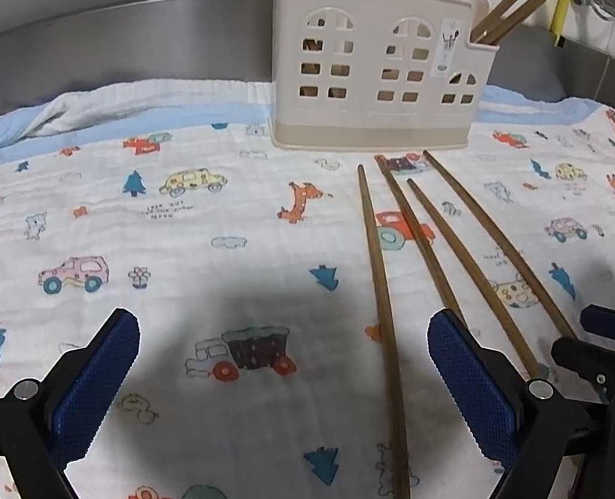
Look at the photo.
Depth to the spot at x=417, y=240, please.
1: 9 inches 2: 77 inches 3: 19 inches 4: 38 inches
1
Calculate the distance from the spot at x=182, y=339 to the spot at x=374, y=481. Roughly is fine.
5 inches
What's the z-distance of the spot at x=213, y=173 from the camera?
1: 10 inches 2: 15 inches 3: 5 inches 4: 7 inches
1
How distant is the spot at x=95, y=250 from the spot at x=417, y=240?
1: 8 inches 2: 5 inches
1
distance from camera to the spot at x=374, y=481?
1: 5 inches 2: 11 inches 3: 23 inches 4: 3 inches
1
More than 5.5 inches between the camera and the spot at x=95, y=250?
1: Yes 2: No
1
